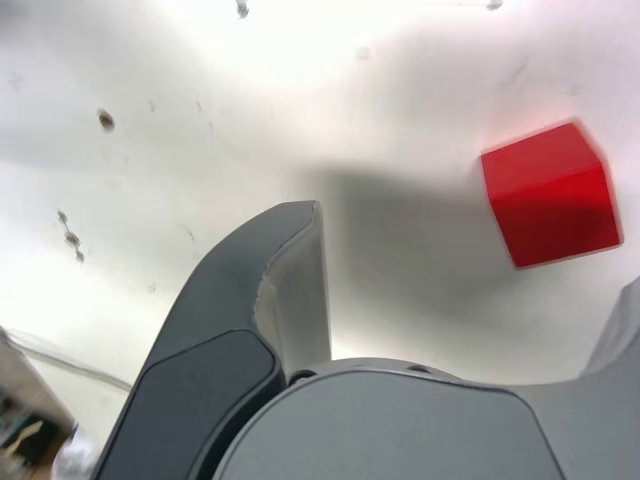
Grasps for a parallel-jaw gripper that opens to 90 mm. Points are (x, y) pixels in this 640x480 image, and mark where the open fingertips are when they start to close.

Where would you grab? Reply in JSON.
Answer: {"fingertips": [[469, 208], [624, 158]]}

